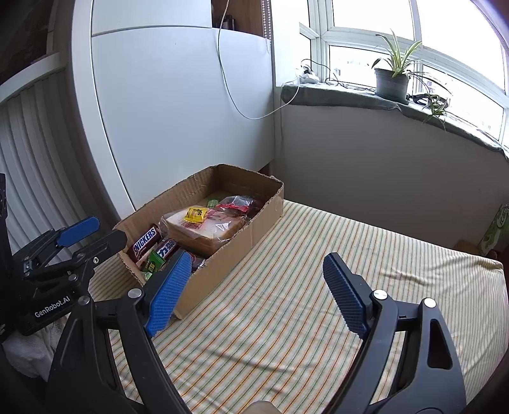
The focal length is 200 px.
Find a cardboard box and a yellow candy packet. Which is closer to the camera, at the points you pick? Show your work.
Cardboard box: at (221, 180), depth: about 41.1 cm
Yellow candy packet: at (195, 214), depth: about 26.8 cm
Comparison: 26.8 < 41.1
Closer to the camera: yellow candy packet
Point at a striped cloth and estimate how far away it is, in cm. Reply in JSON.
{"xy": [269, 335], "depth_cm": 18.4}
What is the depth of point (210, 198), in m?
0.39
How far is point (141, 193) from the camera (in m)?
0.36
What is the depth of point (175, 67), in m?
0.32
